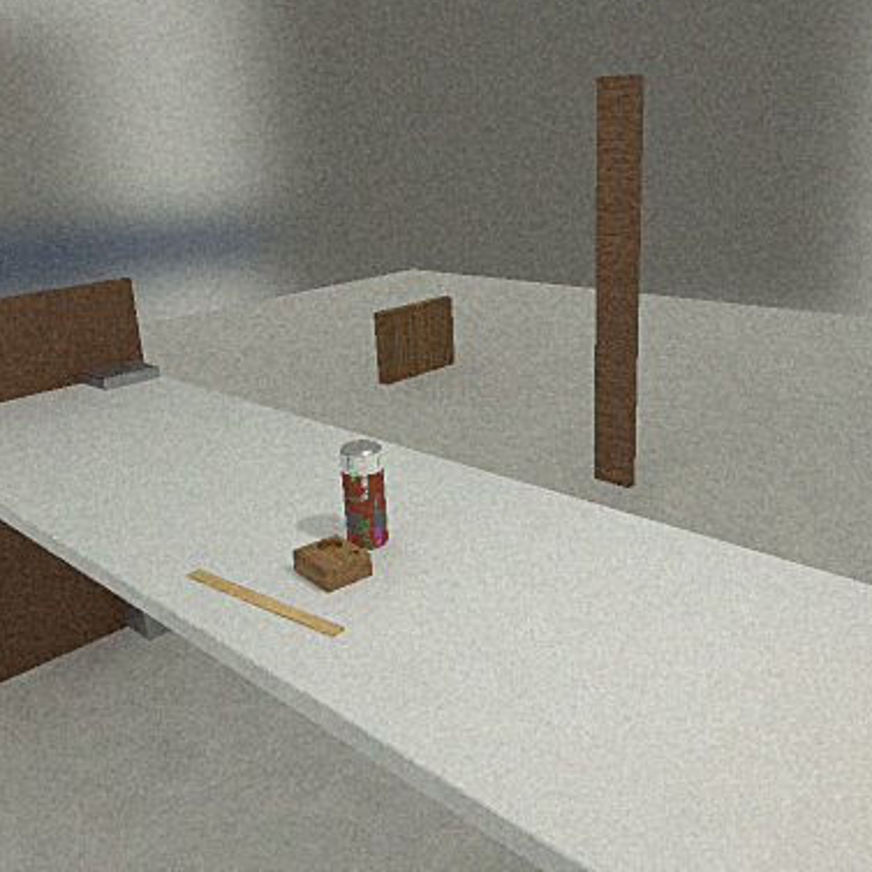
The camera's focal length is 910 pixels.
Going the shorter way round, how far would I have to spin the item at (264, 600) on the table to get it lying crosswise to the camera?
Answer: approx. 38°
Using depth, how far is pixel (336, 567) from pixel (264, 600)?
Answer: approx. 8.9 cm
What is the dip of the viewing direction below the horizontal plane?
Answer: approx. 19°
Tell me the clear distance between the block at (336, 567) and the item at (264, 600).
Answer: approx. 4.7 cm
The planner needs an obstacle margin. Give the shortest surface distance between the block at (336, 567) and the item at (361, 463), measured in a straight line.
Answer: approx. 2.1 cm
